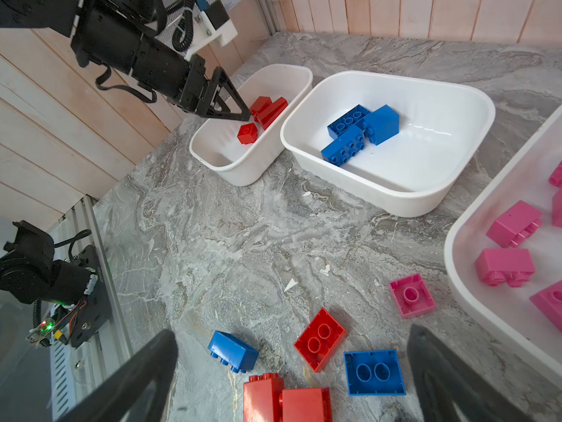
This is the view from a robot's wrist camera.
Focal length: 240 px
Query: If I poke the right side of the red brick at (320, 339), as seen in the image, does it move closer to the nearby pink brick at (411, 295)?
Result: no
Query: In the camera view, does sliding the red brick at (320, 339) toward the nearby pink brick at (411, 295) mean moving it right or left?
Result: right
Query: Sweeping sideways from the photo's centre, which direction gets you to the edge without ever passing the blue brick at (374, 373), left or right?
Result: left
